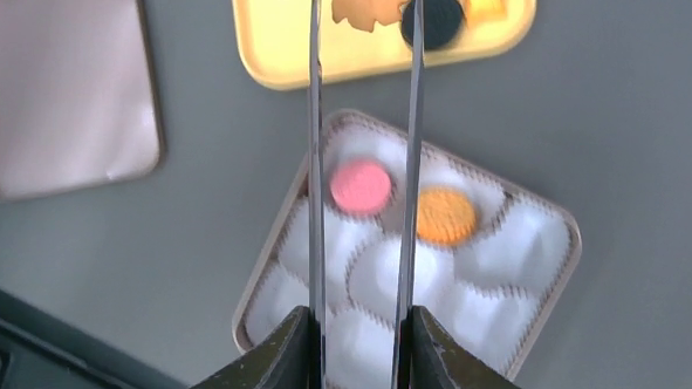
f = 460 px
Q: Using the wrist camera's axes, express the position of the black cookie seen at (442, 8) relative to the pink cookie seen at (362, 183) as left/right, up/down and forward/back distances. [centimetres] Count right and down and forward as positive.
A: +6, -12, -1
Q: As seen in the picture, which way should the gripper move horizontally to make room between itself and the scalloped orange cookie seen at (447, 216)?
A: left
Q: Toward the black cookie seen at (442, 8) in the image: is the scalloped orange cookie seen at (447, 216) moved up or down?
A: up
